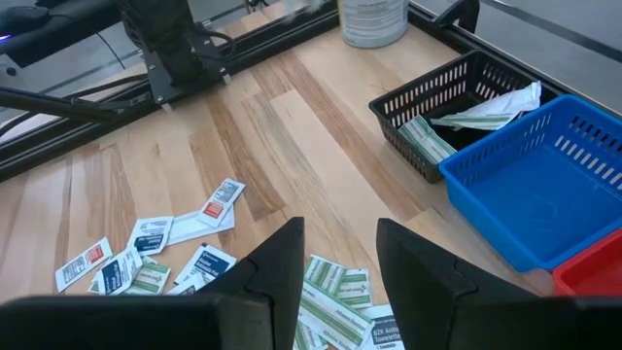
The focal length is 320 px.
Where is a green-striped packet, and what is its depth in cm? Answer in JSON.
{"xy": [325, 272], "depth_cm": 30.0}
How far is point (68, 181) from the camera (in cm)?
45.6
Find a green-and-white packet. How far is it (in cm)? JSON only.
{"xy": [355, 293], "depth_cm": 28.4}
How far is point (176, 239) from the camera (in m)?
0.357
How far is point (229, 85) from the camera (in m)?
0.516
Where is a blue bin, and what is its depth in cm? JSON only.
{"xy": [535, 178], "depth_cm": 31.1}
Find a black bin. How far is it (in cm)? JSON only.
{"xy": [473, 78], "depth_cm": 37.9}
